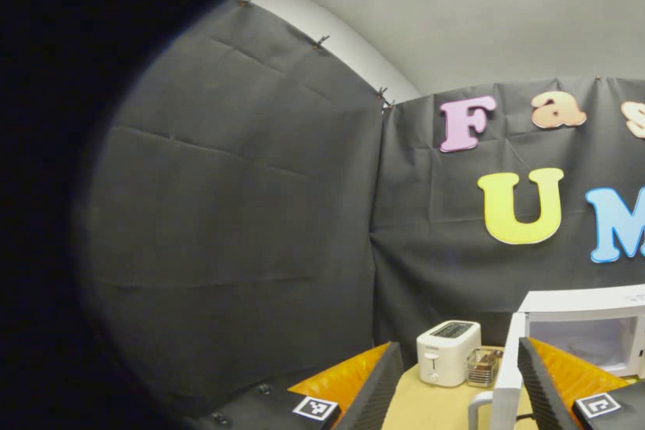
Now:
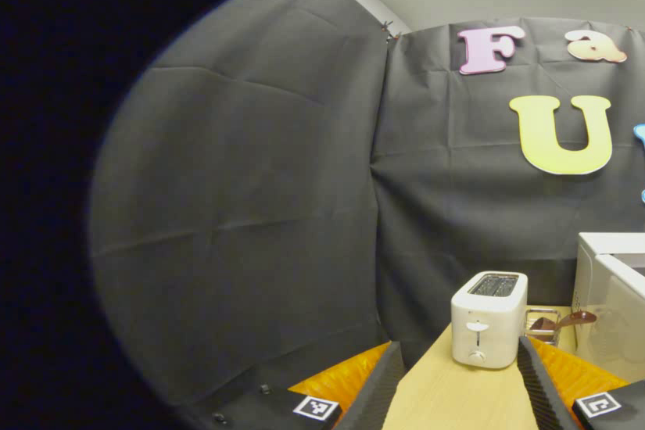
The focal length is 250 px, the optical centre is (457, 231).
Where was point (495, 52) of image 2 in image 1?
[469, 128]
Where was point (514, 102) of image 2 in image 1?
[481, 181]
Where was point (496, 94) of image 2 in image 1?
[469, 171]
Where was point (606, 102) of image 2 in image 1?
[559, 173]
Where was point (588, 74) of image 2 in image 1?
[548, 144]
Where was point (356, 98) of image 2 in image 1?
[356, 177]
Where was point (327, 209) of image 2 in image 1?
[335, 269]
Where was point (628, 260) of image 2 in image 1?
[540, 317]
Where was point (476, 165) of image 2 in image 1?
[450, 236]
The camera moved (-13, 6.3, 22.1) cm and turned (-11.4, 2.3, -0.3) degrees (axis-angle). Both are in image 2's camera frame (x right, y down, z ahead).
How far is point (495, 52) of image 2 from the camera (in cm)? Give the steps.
Match in image 1: (469, 128)
Lens distortion: too large to triangulate
Estimated depth ≈ 76.7 cm
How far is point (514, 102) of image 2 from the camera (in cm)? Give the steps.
Match in image 1: (481, 181)
Lens distortion: too large to triangulate
Estimated depth ≈ 73.6 cm
